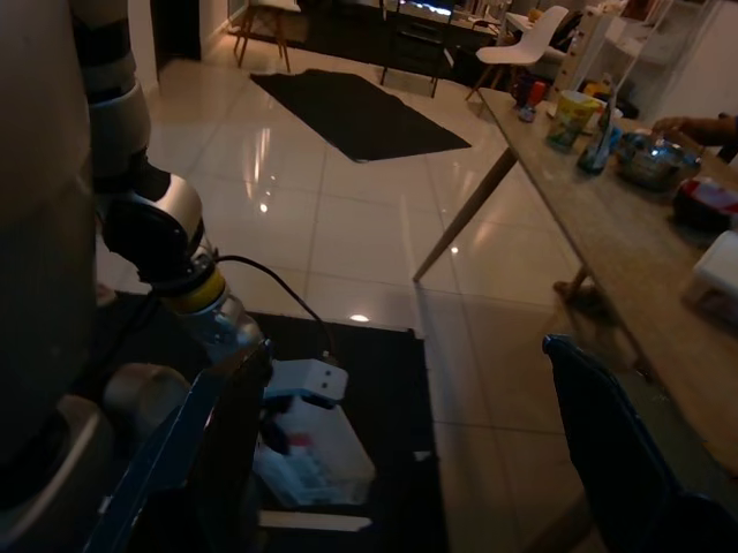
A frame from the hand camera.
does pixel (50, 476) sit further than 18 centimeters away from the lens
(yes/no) Yes.
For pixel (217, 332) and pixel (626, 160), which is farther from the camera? Pixel (626, 160).
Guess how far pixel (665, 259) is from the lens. Roughly 74.3 centimeters.
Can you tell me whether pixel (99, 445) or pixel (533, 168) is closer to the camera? Pixel (99, 445).
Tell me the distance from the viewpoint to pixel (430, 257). Roughly 160.0 centimeters.
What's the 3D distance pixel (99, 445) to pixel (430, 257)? Roughly 131.7 centimeters.
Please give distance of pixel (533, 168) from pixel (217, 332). Roughly 72.0 centimeters.
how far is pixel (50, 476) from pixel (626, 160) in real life Roughly 108.5 centimeters.
